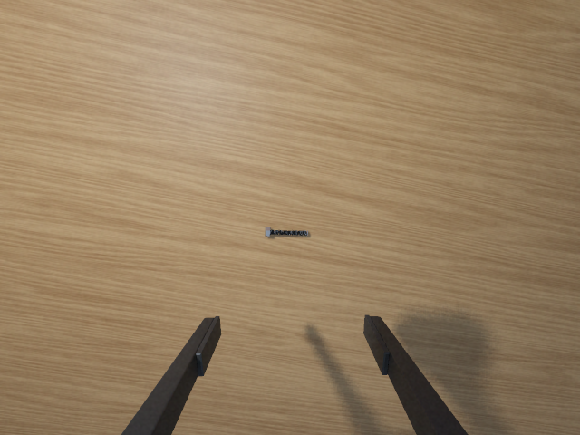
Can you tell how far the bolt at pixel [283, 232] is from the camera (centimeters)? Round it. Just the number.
22
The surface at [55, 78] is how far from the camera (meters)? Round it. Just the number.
0.20
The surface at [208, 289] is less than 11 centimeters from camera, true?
No.
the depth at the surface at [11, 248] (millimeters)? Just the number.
224
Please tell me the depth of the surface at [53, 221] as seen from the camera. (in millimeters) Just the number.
219
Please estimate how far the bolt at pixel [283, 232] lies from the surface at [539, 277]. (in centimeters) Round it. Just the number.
30
